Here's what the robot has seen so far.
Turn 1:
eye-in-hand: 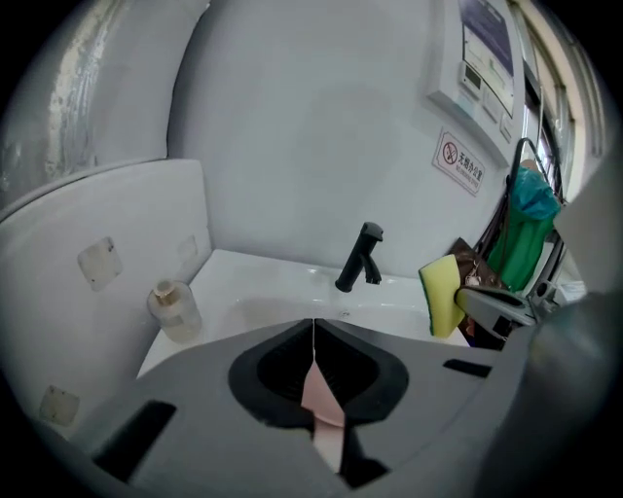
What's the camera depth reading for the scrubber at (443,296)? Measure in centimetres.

It's roughly 13.6 cm from the lens.

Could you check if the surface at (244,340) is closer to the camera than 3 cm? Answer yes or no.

no

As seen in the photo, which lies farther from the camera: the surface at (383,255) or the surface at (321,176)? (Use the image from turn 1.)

The surface at (383,255), it's more distant.

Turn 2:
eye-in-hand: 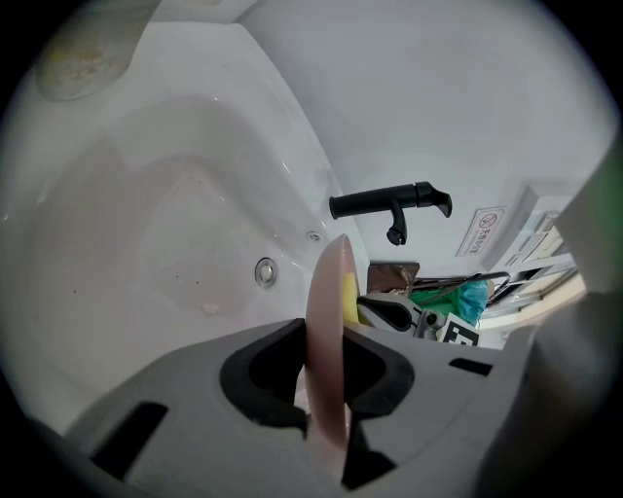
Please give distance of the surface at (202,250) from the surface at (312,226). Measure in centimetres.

~17.6 cm

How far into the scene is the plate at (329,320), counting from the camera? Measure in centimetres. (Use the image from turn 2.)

That's 9.0 cm.

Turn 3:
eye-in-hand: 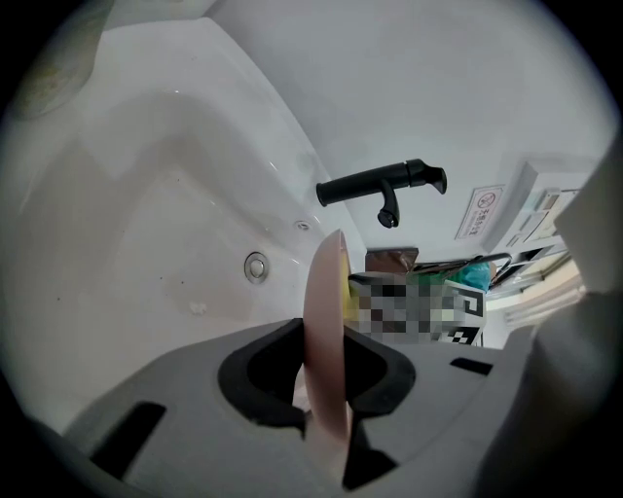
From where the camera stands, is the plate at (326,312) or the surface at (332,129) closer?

The plate at (326,312) is closer.

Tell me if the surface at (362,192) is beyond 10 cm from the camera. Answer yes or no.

yes

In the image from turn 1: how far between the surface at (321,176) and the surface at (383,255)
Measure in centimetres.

I'd say 30.2 cm.

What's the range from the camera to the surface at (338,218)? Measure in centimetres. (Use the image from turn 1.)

Depth: 37.7 cm.

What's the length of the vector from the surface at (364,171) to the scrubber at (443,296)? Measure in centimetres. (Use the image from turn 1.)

roughly 30.6 cm

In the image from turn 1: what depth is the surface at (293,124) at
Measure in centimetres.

Somewhere near 26.1 cm.

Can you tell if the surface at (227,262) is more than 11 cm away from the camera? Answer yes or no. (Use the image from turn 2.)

yes

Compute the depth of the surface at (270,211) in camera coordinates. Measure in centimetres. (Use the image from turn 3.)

Its depth is about 23.3 cm.

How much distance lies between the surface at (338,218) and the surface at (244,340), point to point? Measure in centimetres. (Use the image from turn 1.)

My estimate is 35.1 cm.

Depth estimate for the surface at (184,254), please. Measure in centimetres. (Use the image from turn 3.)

I'd say 15.8 cm.

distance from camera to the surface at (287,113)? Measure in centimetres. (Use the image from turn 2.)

16.4 cm or so.

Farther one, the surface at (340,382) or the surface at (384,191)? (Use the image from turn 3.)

The more distant is the surface at (384,191).

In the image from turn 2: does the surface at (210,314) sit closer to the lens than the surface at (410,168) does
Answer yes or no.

yes

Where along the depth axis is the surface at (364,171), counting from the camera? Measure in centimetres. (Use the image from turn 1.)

Maybe 32.0 cm.

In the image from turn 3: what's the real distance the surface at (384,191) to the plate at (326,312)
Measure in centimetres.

Straight line: 18.6 cm.

